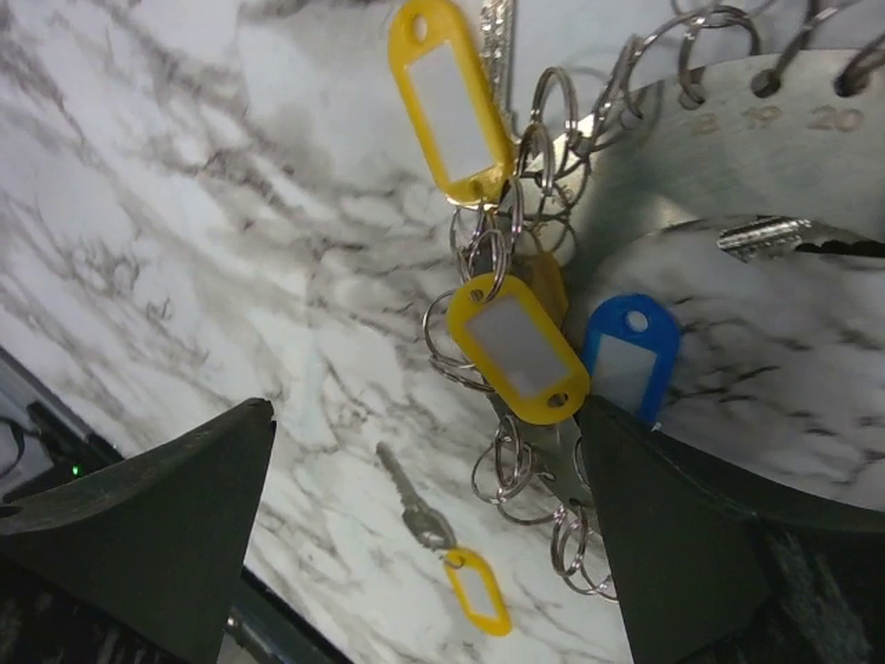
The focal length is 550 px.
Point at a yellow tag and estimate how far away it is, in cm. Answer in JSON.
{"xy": [432, 54], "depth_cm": 12.9}
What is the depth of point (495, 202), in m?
0.135
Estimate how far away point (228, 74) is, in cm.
17.2
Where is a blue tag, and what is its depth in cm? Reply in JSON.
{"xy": [631, 338], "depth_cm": 13.1}
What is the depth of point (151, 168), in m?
0.221
